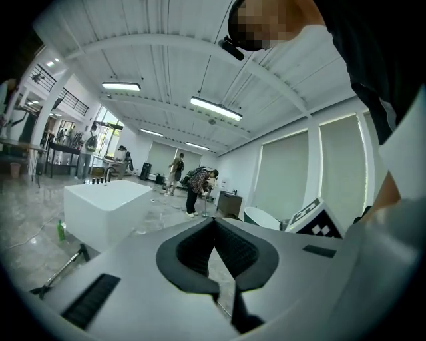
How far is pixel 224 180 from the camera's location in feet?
15.182

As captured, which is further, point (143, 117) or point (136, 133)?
point (136, 133)

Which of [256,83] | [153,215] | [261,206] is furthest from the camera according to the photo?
[261,206]

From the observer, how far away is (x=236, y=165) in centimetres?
420.6

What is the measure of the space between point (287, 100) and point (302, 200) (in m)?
2.021

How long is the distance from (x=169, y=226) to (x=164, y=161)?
13.377 feet

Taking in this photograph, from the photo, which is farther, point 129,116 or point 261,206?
point 129,116

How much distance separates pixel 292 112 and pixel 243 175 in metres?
2.423

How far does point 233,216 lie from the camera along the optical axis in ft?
10.489

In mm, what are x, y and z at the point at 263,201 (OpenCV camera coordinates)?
(1383, 857, 2527)

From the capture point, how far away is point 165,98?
7.600ft

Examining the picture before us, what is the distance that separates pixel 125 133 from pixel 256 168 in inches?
267.63

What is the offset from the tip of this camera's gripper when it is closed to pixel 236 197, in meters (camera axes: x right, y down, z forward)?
(0.751, 0.836, 3.065)

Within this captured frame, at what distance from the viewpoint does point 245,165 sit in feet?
11.801

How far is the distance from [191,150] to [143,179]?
3170mm

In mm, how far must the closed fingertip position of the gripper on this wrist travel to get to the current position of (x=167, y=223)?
2243

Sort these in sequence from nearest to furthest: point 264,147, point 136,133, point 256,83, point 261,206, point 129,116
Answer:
point 256,83 < point 261,206 < point 264,147 < point 129,116 < point 136,133

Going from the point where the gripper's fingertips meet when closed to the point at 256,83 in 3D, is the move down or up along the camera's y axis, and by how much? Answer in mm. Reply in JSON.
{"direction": "up", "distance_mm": 1670}

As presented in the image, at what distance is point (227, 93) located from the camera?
64.00 inches

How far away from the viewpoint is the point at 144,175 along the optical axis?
16.574 feet

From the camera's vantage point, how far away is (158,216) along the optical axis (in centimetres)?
199.7

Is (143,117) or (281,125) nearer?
(281,125)

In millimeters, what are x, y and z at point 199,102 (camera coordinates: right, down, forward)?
(-280, -1451, 1881)

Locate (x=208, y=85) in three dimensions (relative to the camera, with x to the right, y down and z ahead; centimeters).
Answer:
(-9.7, -179.0, 174.4)

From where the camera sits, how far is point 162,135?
4.506m

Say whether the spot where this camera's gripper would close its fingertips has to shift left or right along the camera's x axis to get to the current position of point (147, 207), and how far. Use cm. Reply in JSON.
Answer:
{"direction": "left", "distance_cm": 137.9}

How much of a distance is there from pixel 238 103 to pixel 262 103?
553 mm
